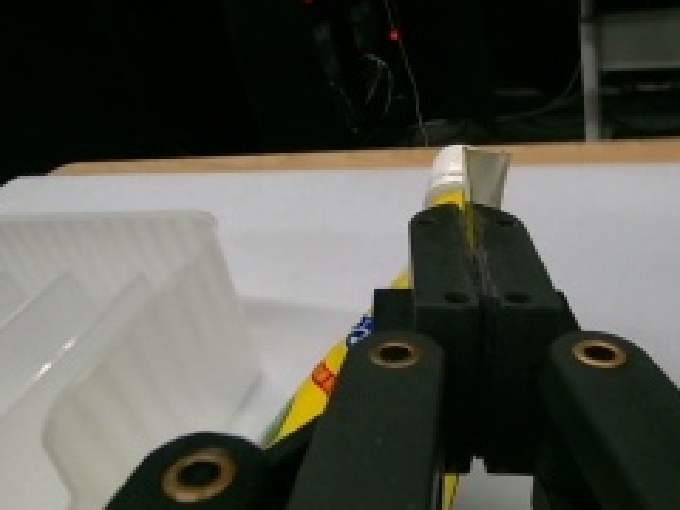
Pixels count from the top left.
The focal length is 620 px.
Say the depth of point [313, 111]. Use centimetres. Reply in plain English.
The distance between the camera and point [313, 111] comes out to 167.3 cm.

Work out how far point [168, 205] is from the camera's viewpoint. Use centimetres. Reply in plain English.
The depth of point [168, 205] is 54.3 cm.

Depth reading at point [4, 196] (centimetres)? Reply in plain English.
The depth of point [4, 196] is 66.8 cm.

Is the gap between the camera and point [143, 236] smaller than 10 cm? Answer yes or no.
No.

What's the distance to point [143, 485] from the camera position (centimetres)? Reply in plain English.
The distance between the camera and point [143, 485] comes out to 5.8 cm.

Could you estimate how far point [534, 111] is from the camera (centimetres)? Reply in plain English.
Point [534, 111] lies at roughly 200.0 cm from the camera.

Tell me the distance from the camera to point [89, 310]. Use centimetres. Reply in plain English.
Point [89, 310] appears at a camera distance of 35.5 cm.

